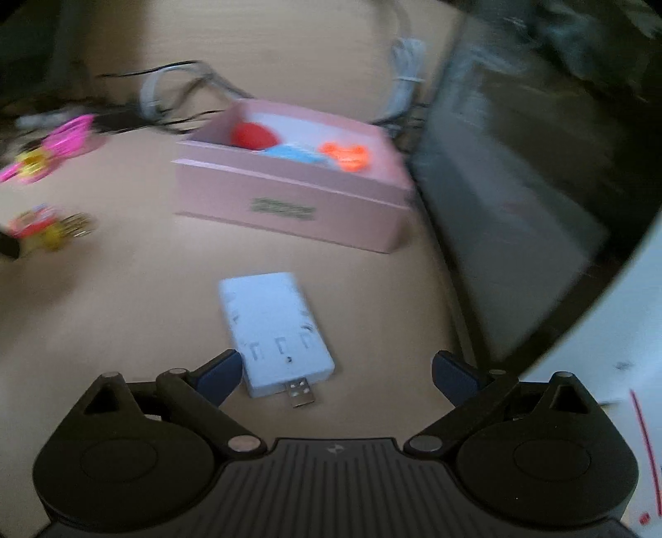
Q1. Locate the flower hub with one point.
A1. Not found

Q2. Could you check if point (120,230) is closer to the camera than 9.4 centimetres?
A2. No

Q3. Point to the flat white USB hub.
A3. (274,326)

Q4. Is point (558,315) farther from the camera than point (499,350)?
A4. No

